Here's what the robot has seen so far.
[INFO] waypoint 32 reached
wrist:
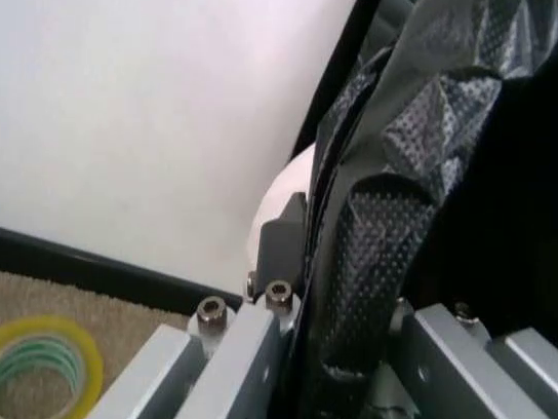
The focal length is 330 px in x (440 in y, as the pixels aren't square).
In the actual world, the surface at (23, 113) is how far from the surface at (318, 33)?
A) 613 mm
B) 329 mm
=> B)
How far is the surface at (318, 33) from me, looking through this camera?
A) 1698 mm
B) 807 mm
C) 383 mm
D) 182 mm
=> C)
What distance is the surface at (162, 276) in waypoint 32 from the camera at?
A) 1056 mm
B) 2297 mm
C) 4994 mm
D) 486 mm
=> D)
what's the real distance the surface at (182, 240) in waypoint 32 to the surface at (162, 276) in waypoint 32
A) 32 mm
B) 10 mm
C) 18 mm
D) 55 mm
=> D)
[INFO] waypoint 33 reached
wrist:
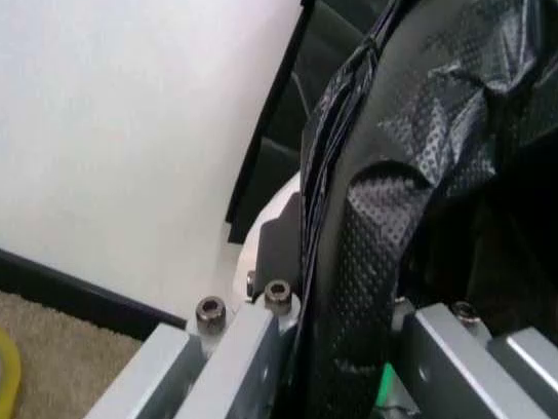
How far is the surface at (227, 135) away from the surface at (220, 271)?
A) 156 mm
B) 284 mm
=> A)
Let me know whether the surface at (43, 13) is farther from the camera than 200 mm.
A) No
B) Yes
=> B)
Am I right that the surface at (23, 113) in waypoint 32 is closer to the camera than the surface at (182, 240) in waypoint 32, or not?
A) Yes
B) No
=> A)
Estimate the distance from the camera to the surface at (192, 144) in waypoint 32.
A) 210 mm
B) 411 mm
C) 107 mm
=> B)
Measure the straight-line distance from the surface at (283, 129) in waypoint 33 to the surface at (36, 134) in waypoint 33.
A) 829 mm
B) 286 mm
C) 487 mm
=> B)
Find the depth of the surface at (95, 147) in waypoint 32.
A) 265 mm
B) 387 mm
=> B)
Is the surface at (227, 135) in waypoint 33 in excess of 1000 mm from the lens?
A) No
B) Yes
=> A)
